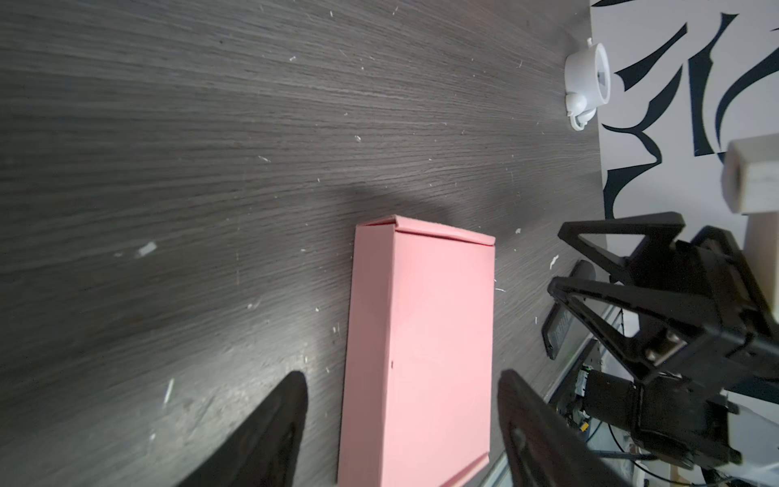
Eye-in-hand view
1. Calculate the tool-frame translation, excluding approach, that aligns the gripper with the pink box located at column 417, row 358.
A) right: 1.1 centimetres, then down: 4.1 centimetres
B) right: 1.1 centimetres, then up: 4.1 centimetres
A) right: 1.1 centimetres, then down: 4.1 centimetres
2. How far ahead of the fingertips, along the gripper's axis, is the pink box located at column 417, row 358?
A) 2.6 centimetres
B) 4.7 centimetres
B) 4.7 centimetres
